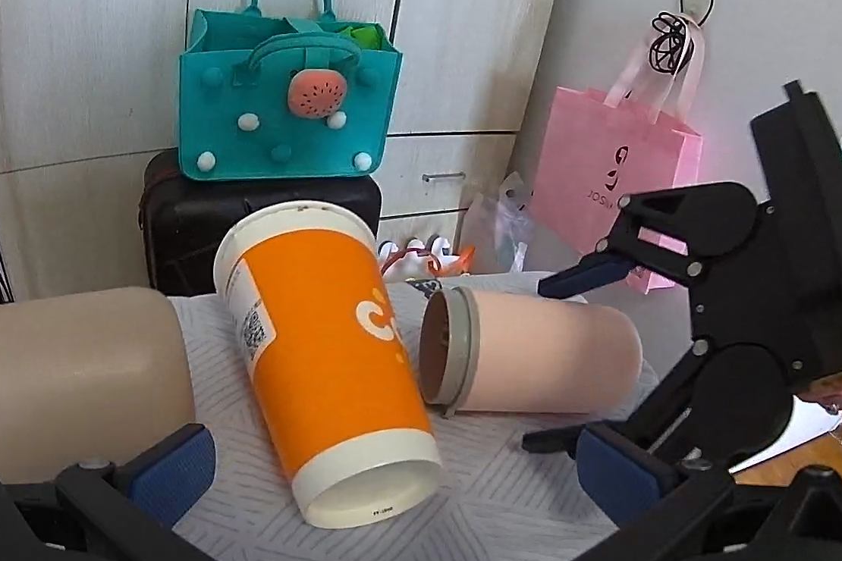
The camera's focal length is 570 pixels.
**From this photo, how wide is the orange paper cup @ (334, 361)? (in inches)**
Around 2.6 inches, I'd say.

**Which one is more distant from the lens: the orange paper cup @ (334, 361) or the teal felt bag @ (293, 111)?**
I think the teal felt bag.

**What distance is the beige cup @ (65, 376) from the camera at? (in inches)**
Approximately 7.1 inches.

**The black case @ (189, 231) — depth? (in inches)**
Close to 28.9 inches.

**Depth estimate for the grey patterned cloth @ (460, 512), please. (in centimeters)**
Close to 24.1 centimeters.

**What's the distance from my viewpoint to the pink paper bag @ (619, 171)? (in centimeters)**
83.2 centimeters.

